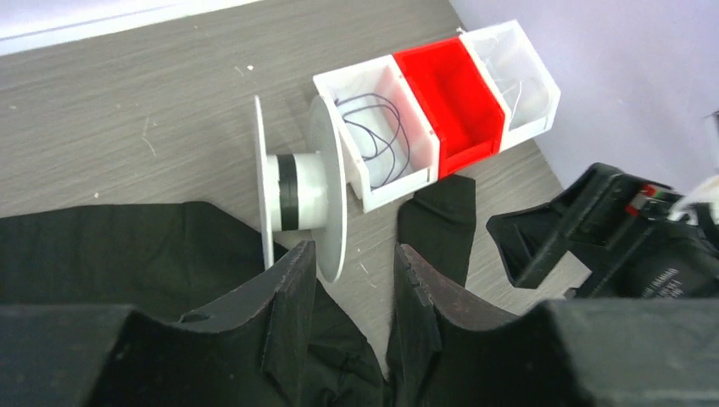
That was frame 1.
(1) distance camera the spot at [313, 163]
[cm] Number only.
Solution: 37.0
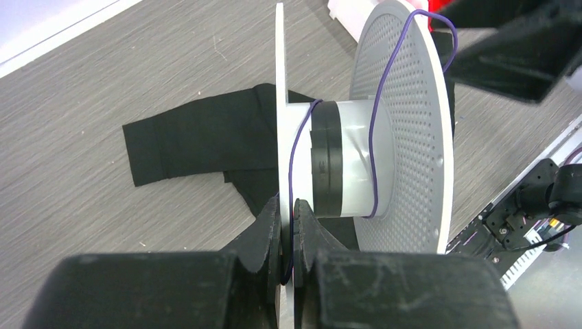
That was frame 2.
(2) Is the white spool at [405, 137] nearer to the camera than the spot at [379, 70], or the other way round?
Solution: white spool at [405, 137]
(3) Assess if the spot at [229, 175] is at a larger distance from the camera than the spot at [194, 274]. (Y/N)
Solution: Y
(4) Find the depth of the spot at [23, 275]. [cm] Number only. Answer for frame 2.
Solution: 44.5
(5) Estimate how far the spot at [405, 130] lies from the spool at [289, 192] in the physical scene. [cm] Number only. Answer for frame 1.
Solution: 24.1
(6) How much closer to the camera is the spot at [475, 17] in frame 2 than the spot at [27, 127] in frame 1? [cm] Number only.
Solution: 16.8
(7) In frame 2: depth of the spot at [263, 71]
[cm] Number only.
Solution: 55.2
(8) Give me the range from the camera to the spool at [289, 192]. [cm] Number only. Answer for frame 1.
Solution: 35.4
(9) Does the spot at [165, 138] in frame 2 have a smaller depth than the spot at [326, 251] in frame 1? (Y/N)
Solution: N
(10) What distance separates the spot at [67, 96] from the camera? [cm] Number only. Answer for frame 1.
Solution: 45.5
